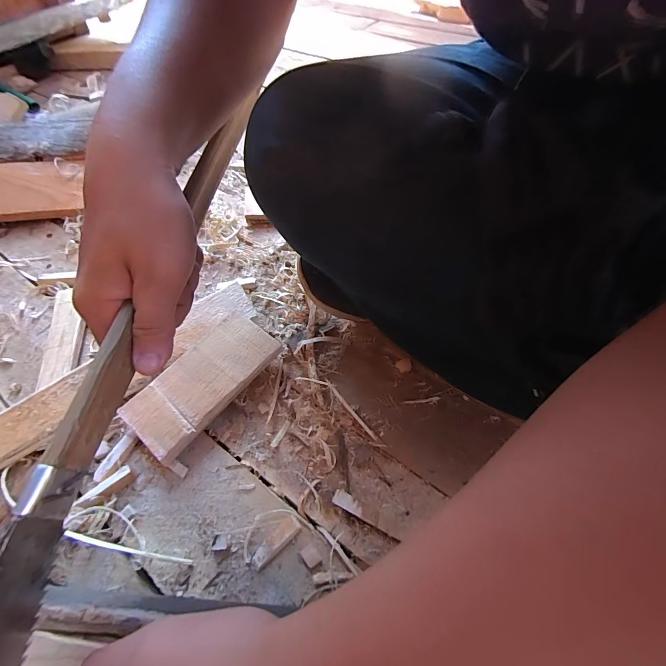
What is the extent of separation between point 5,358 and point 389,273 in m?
0.382

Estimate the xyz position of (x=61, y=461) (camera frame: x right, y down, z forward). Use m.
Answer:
(-0.115, 0.054, 0.144)

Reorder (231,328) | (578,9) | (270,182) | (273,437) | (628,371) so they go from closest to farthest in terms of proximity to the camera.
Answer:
(628,371) < (578,9) < (270,182) < (273,437) < (231,328)

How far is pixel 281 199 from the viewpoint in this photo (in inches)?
10.13

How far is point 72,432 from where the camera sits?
0.148m

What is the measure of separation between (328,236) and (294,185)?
45mm

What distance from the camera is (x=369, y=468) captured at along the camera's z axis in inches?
10.42

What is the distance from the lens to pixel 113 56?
78.2 centimetres

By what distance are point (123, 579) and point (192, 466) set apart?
79 millimetres

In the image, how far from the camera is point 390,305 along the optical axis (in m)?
0.240

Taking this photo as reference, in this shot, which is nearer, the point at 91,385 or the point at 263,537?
the point at 91,385

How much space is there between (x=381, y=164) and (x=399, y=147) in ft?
0.051

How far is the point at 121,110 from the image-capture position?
172 millimetres

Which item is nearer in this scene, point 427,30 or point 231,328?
point 231,328

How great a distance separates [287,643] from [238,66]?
1.068 ft

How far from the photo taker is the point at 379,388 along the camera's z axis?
11.90 inches

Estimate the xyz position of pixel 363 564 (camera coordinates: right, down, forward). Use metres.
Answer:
(0.021, 0.155, 0.228)

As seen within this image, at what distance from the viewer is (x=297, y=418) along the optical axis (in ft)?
0.951

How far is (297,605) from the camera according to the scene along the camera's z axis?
216 millimetres

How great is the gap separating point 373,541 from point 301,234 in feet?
0.749

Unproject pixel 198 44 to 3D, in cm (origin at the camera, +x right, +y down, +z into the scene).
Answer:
(-8.2, -17.6, 20.7)

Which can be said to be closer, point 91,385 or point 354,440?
point 91,385

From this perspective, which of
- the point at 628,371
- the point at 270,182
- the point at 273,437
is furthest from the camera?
the point at 273,437
